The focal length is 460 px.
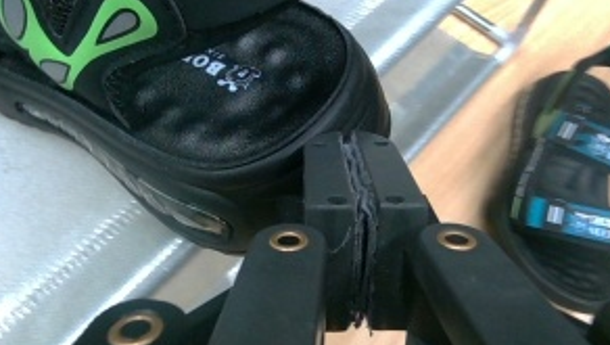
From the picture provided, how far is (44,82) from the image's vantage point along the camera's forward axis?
13.5 centimetres

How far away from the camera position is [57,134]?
0.502 feet

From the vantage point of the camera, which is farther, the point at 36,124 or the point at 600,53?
the point at 600,53

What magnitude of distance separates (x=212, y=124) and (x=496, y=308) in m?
0.089

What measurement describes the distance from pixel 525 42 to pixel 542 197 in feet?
0.608

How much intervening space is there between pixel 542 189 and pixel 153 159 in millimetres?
252

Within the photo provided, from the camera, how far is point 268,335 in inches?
2.27

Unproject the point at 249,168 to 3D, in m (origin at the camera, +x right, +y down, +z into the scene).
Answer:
(-0.014, -0.001, 0.114)

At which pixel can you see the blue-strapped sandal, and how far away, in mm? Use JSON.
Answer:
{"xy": [583, 191], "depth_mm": 302}

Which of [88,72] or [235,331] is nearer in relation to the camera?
[235,331]

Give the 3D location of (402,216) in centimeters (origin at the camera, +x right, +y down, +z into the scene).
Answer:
(1.8, 0.8, 8.5)

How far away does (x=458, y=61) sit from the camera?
1.280 ft

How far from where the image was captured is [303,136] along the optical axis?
113 mm

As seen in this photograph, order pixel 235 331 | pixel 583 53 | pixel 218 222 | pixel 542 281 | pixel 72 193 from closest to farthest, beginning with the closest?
pixel 235 331 < pixel 218 222 < pixel 72 193 < pixel 542 281 < pixel 583 53

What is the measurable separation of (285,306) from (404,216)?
0.033 metres

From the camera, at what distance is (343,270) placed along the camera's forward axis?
0.086 metres

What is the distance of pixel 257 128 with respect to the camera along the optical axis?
4.64 inches

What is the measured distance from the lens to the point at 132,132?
0.416 ft
